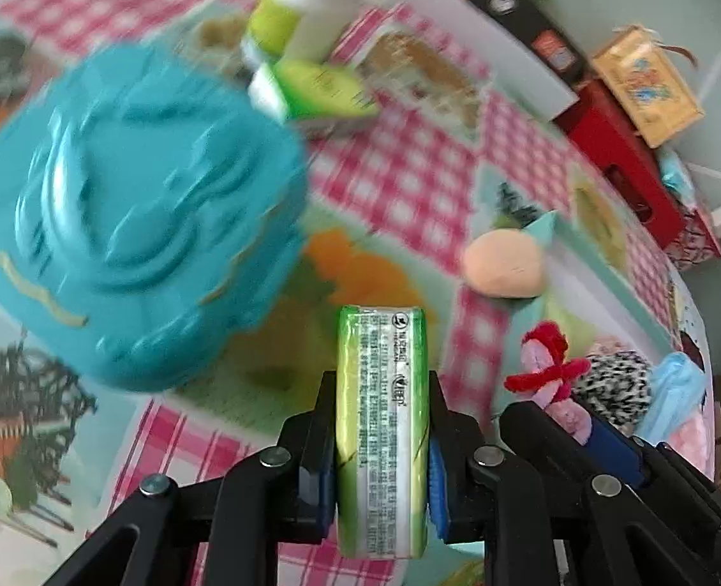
* **the surface at (x=220, y=93) camera range (cm):** 8.7
* **distance camera to the surface at (x=661, y=496) (cm):** 11.3
* **the surface at (x=687, y=272) camera range (cm):** 88.6
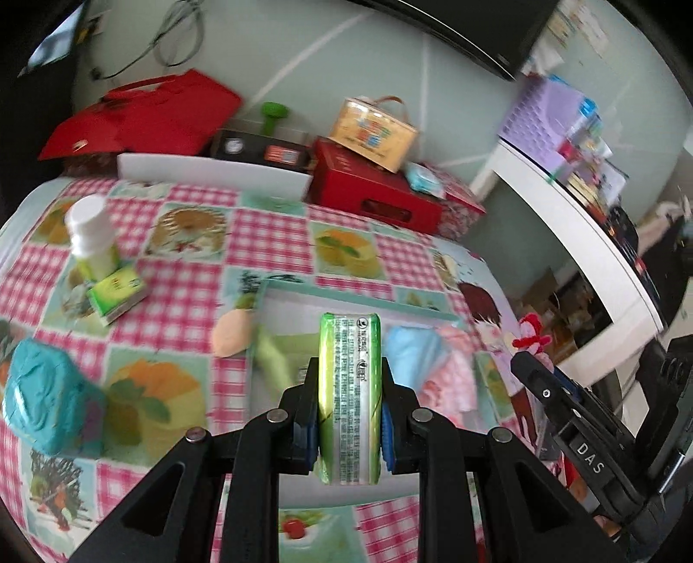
* **the surface at (x=411, y=325) camera range (cm):** 36.5
* **distance camera to the surface at (x=177, y=365) (cm):** 21.4
* **the surface at (x=144, y=412) camera range (cm):** 17.3
